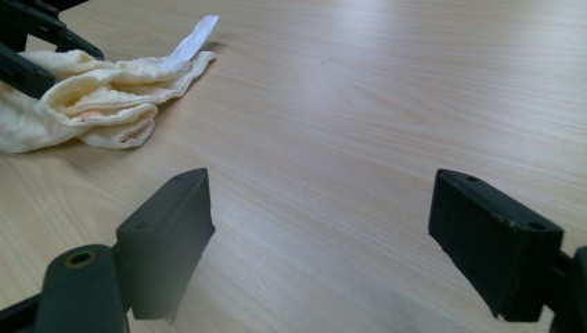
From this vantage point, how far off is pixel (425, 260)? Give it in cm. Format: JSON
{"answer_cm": 14.1}
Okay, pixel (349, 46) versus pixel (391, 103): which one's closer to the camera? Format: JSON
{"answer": "pixel (391, 103)"}
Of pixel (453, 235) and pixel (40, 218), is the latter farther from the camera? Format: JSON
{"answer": true}
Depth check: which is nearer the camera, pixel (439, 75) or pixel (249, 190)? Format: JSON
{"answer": "pixel (249, 190)"}
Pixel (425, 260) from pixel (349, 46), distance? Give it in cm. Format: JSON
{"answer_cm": 21.9}
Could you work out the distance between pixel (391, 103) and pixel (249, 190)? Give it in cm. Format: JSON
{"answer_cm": 12.3}
